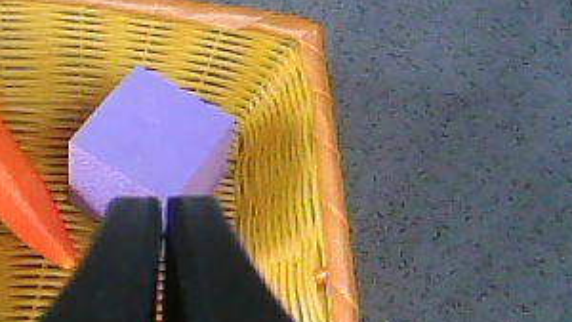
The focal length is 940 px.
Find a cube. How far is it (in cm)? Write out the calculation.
Location: (153, 140)
Edges: (87, 121), (210, 193)
Size in pixels = √((210 - 87)² + (193 - 121)²) = 143 px
True size ≈ 7.4 cm
Distance = focal length × true size / size in pixels = 940 × 7.4 / 143 = 48.6 cm
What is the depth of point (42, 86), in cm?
52.7
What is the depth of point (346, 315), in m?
0.41
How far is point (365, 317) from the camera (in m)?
0.48
